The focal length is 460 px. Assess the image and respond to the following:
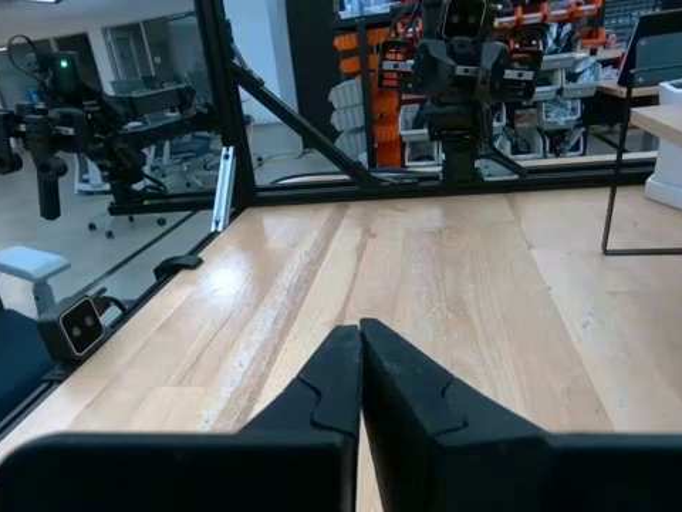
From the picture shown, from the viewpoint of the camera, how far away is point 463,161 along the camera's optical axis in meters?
0.718

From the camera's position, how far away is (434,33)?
577mm

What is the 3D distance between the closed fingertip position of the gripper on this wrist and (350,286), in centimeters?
38.1

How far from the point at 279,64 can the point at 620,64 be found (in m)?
3.863

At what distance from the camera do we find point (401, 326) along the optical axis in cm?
40.9

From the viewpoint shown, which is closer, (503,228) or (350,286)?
(350,286)

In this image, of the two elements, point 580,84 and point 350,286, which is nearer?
point 350,286

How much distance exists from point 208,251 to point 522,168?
0.499m

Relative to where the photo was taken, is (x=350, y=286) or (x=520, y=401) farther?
(x=350, y=286)

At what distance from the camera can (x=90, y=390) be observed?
36.8 cm

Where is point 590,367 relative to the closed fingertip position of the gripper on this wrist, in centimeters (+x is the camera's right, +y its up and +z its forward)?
(17.5, -6.1, 22.9)

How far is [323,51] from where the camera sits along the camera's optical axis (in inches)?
184.01

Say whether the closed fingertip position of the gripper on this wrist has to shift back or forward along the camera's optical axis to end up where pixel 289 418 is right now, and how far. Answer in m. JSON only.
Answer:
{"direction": "back", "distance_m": 0.049}

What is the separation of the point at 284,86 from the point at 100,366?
211.48 inches

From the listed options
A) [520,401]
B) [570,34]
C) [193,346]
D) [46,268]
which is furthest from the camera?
[570,34]

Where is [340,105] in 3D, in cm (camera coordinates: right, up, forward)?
(-1.0, 99.6, 305.5)

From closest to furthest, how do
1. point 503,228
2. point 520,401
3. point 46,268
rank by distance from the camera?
point 520,401
point 503,228
point 46,268

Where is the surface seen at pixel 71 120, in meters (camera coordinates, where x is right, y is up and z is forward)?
(-0.409, 0.206, 0.667)

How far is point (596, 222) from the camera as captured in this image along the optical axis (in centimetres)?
57.8

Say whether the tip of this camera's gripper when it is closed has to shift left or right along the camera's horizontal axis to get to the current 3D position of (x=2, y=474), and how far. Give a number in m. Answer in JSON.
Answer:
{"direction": "left", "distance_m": 0.030}

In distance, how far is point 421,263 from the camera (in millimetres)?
524

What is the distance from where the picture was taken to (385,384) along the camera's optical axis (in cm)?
7.7

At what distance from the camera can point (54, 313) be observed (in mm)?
395

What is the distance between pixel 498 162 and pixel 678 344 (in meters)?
0.457

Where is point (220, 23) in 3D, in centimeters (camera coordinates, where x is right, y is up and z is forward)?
(-18.2, 35.1, 68.0)

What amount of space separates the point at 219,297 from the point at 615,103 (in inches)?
94.52

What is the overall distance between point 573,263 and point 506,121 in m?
2.173
